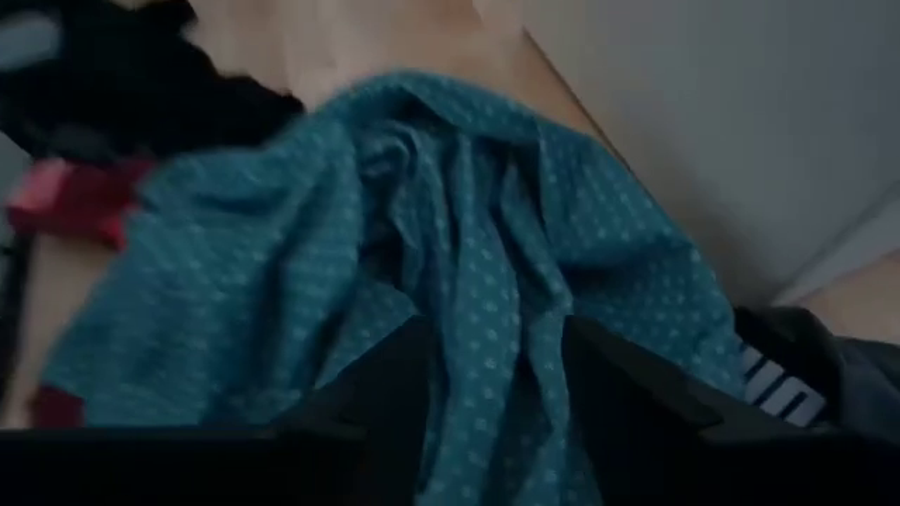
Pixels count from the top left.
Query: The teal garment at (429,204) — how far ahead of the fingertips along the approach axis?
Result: ~4.2 inches
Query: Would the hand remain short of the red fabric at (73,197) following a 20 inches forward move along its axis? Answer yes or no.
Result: no
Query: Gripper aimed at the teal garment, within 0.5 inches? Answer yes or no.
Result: no
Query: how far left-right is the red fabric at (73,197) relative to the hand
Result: 11.1 inches left
